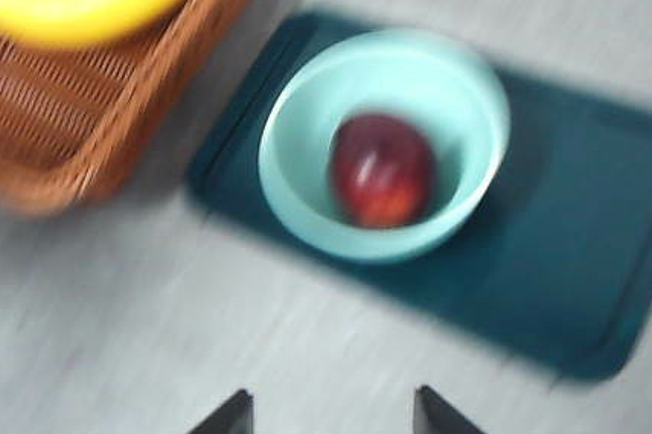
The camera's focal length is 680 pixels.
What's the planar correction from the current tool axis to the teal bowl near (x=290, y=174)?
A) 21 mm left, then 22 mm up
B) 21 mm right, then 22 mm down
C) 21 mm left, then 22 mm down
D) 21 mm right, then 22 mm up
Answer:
C
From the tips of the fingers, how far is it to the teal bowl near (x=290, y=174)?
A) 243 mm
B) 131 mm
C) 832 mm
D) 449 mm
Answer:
A
